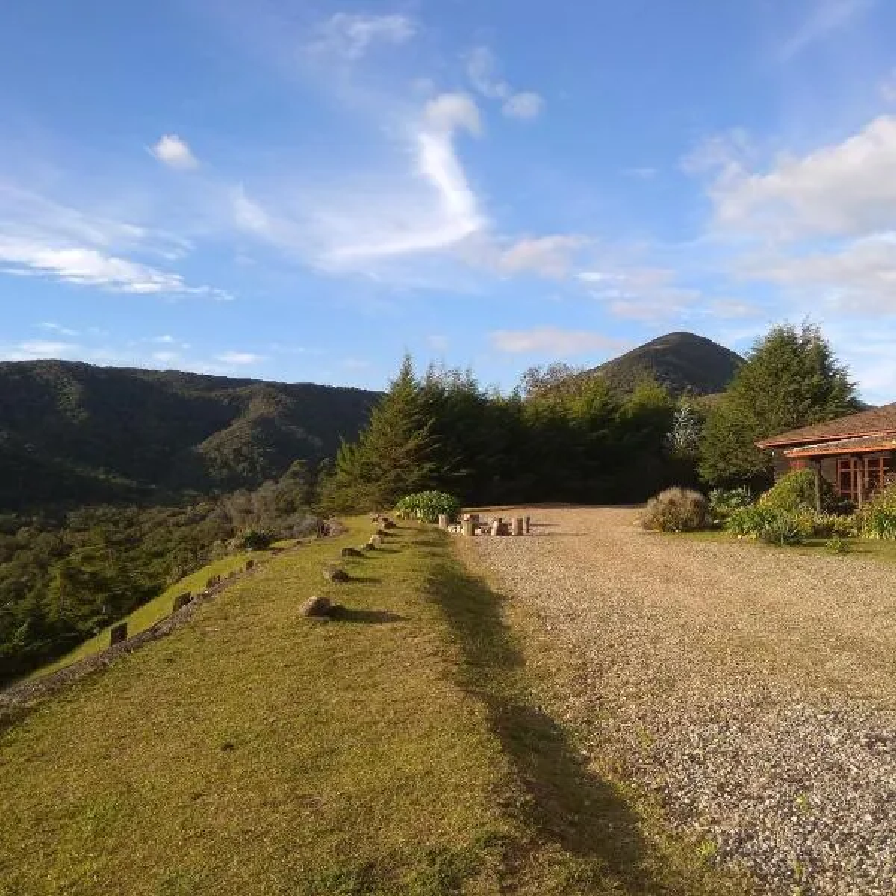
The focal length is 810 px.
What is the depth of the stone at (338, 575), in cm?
1054.3
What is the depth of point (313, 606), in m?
8.36
